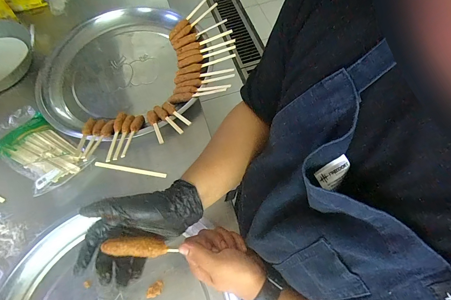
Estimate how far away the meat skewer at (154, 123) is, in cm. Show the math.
Edge pixels: (149, 110), (162, 143)
Physical size: about 8.6 cm
Size in pixels = sqrt((162 - 149)^2 + (143 - 110)^2) = 35 px
Focal length: about 260 px
Depth = focal length * physical size / size in pixels = 260 * 8.6 / 35 = 63.9 cm
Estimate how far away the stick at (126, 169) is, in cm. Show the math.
Edge pixels: (94, 163), (166, 176)
Physical size: about 17.2 cm
Size in pixels = sqrt((166 - 94)^2 + (176 - 163)^2) = 73 px
Depth = focal length * physical size / size in pixels = 260 * 17.2 / 73 = 61.3 cm
